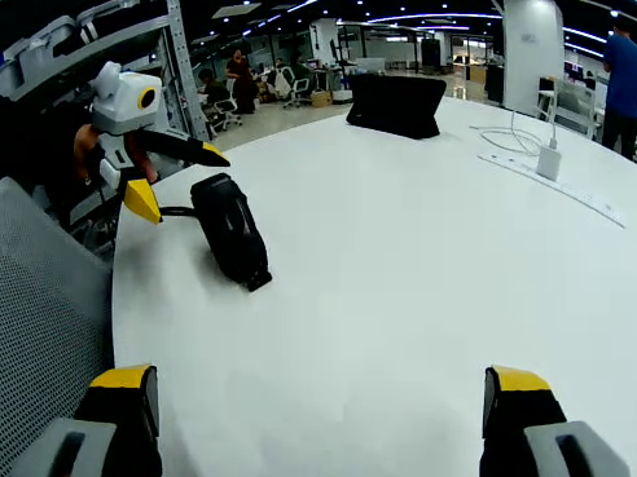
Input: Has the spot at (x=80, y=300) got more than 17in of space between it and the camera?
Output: nope
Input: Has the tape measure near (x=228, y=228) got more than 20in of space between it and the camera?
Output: nope
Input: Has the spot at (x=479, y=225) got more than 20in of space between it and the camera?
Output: nope
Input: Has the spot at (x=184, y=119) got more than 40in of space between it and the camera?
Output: yep
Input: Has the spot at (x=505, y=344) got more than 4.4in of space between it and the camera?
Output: yep
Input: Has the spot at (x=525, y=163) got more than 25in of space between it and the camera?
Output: nope
